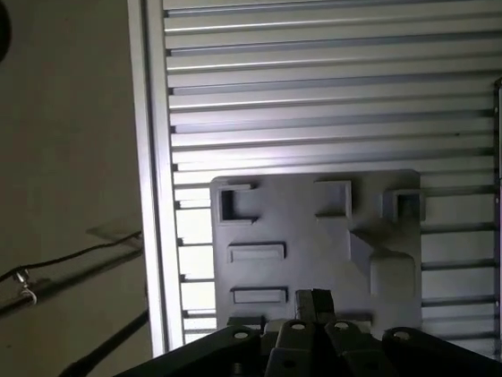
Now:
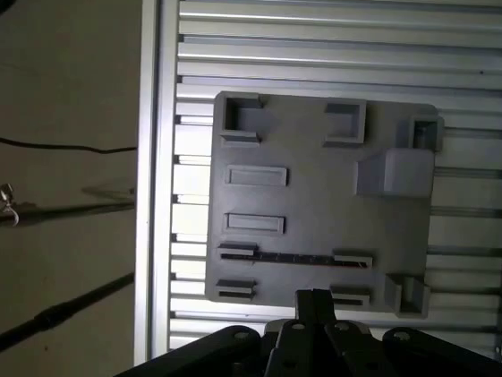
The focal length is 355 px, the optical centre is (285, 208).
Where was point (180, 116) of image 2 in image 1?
[179, 202]
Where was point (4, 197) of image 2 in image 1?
[21, 279]
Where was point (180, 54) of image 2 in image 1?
[173, 144]
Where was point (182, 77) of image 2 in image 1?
[177, 165]
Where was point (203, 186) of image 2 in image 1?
[208, 264]
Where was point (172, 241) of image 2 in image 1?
[183, 317]
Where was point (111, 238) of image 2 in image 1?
[120, 275]
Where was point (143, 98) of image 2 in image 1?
[143, 188]
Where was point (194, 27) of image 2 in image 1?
[184, 118]
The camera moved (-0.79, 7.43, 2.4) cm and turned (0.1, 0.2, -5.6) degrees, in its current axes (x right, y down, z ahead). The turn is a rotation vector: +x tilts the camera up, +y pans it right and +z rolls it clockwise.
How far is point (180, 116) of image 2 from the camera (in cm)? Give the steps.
In image 1: (179, 202)
Lens distortion: small
Corrected for the turn = (179, 202) rotated by (-0.1, -0.2, 5.6) degrees = (179, 192)
Parallax in y = 192 - 116 = 76 px
Pixels from centre = 192 - 208 = -16 px
Depth = (focal length * move down - pixels from centre * move ahead) / parallax = (355 * 7.43 - (-16) * 2.4) / 76 = (2637.65 - (-38.4)) / 76 = 2676.05 / 76 = 35.2 cm
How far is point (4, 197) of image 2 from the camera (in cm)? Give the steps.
In image 1: (21, 279)
Lens distortion: small
Corrected for the turn = (21, 279) rotated by (-0.1, -0.2, 5.6) degrees = (13, 254)
Parallax in y = 254 - 197 = 57 px
Pixels from centre = 254 - 208 = 46 px
Depth = (focal length * move down - pixels from centre * move ahead) / parallax = (355 * 7.43 - 46 * 2.4) / 57 = (2637.65 - 110.4) / 57 = 2527.25 / 57 = 44.3 cm
